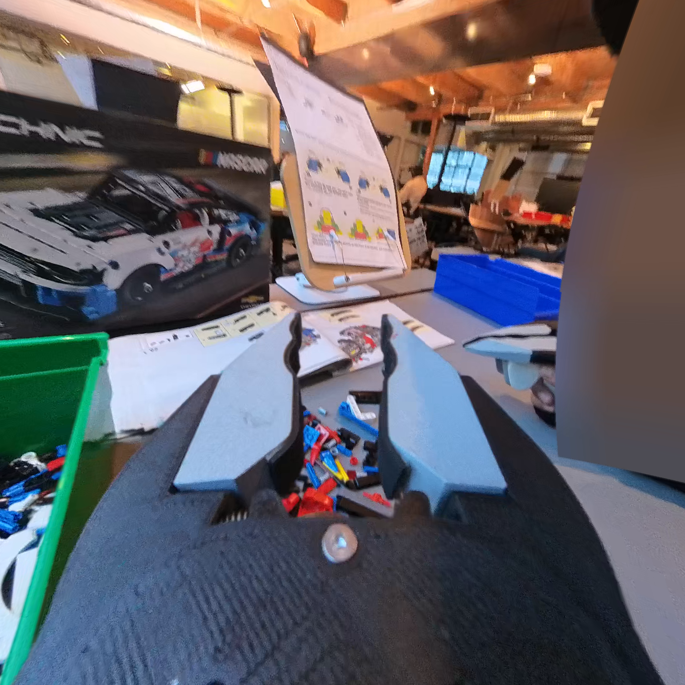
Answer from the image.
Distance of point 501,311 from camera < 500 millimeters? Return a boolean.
False
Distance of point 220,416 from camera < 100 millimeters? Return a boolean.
True
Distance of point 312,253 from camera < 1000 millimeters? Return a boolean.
True
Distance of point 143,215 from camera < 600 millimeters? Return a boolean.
True
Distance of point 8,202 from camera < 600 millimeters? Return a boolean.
True
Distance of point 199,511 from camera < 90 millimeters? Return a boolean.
True
